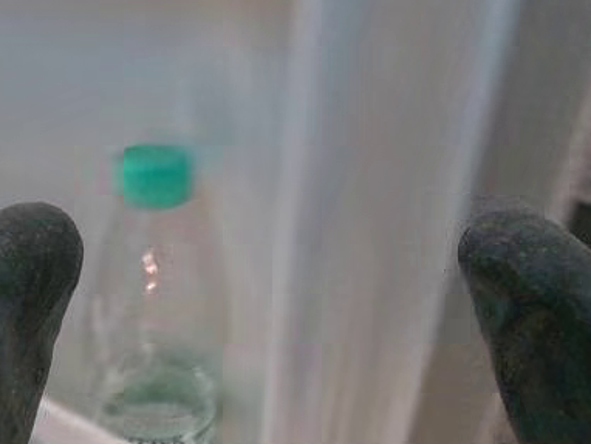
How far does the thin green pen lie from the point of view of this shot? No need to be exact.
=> The camera can't see the thin green pen from here.
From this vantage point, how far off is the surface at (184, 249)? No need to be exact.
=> Depth: 25 cm.
